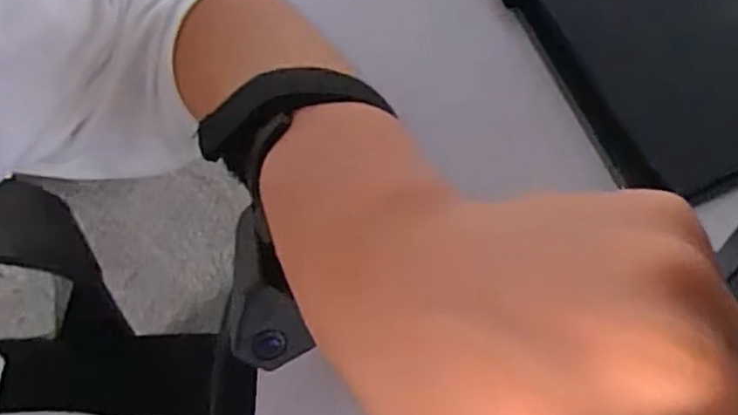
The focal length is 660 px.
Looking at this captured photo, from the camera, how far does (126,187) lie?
1303 millimetres

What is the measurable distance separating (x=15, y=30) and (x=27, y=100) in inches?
1.13

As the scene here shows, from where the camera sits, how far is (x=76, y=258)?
0.465 meters

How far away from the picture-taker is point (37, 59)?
11.01 inches

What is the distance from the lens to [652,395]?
0.101m

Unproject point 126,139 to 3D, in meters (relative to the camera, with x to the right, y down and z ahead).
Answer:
(-0.112, -0.033, 0.340)

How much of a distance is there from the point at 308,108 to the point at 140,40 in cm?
11.8

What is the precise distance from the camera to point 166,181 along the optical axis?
1264 mm

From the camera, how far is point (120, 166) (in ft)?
1.212

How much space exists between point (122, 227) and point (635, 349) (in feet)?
4.121

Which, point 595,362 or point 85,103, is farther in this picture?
point 85,103

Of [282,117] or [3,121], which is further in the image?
[3,121]

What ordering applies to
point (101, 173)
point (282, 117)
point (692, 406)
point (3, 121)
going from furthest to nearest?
point (101, 173)
point (3, 121)
point (282, 117)
point (692, 406)

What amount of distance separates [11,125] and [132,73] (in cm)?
4.9

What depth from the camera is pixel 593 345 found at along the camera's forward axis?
0.110 meters

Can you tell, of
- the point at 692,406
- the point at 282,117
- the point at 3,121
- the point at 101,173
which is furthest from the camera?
the point at 101,173

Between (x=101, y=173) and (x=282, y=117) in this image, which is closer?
(x=282, y=117)

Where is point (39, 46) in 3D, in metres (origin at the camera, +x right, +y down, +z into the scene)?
(-0.123, -0.062, 0.278)

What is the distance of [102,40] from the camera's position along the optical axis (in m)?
0.292

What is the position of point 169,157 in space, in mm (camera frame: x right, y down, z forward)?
(-99, -26, 366)

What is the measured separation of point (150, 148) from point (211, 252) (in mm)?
860

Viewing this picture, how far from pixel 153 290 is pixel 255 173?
1.043 metres

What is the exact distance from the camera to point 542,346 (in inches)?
4.58
